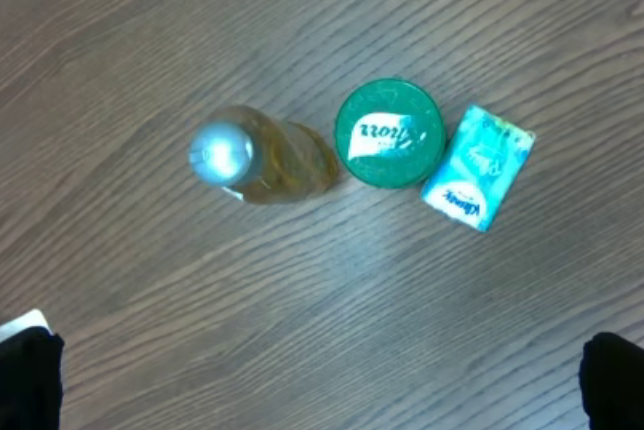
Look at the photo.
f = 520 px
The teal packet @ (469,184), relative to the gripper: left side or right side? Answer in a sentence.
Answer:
Measured against the claw, the teal packet @ (469,184) lies right.
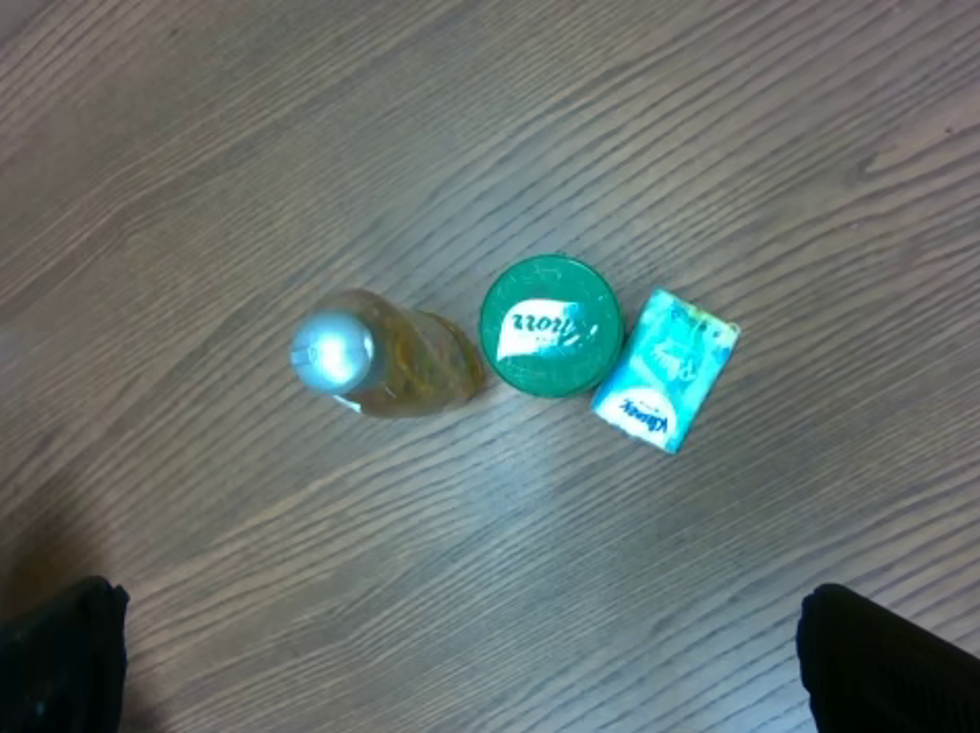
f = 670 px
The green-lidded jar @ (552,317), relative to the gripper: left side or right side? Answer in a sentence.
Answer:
Measured against the claw, the green-lidded jar @ (552,317) lies right.
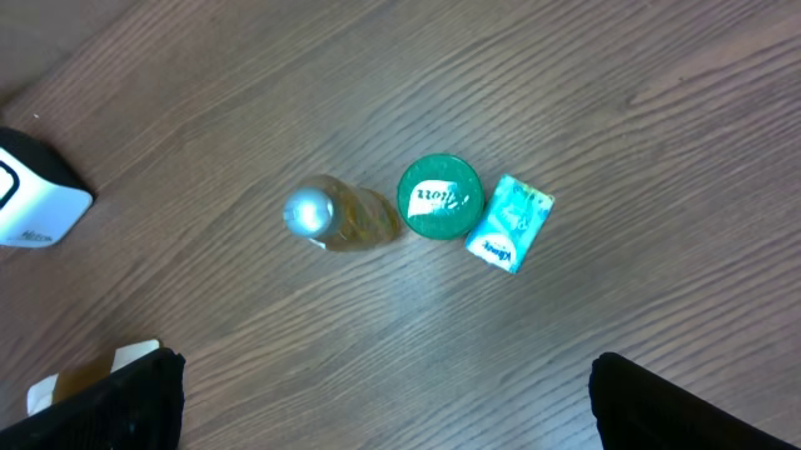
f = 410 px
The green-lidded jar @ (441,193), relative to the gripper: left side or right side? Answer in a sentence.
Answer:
Measured against the claw, the green-lidded jar @ (441,193) lies right.
